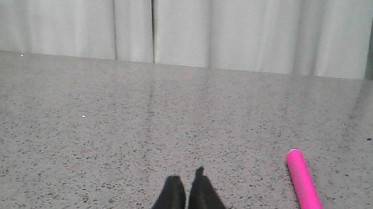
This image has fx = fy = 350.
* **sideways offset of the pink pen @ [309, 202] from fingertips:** Right by 9.2 cm.
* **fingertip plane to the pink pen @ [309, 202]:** 12.2 cm.
